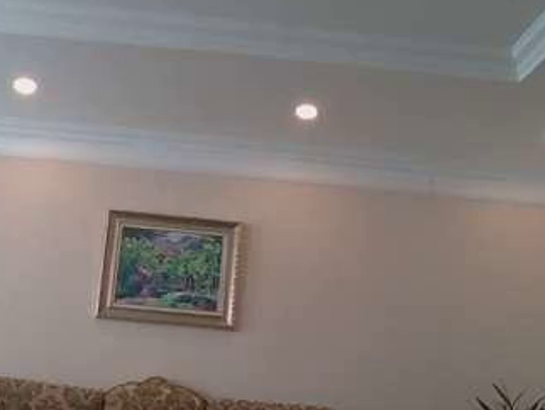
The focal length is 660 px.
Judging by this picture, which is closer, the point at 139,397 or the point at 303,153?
the point at 139,397

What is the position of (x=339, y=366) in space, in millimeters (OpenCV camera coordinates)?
(381, 931, 3805)

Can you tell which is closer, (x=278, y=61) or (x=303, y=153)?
(x=278, y=61)

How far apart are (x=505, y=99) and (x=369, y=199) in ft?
3.17

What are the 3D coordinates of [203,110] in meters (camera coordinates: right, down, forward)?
(-0.393, -0.525, 3.804)

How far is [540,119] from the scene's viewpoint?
378.9 cm

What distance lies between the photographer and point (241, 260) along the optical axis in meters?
3.92

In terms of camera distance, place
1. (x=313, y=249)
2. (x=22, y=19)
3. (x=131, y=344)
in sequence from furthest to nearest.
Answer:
(x=313, y=249), (x=131, y=344), (x=22, y=19)

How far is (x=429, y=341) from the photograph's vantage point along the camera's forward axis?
3944 millimetres

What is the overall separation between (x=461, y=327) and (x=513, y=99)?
1321 millimetres

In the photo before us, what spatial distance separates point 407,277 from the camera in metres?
4.06

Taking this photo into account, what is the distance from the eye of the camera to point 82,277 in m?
3.73

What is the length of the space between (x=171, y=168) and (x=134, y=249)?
1.838ft

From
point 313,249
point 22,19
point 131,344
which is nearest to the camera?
point 22,19

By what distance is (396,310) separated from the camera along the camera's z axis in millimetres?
3975

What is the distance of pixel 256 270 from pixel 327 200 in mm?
626

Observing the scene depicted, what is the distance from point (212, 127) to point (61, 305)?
4.483 ft

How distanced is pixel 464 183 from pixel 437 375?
1216mm

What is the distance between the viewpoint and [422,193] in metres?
4.26

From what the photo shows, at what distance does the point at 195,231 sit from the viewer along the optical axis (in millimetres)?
3926

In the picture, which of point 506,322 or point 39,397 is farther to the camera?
point 506,322

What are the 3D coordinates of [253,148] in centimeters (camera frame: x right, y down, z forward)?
(-12.8, -34.0, 414.5)

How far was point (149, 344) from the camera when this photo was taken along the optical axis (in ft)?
12.04
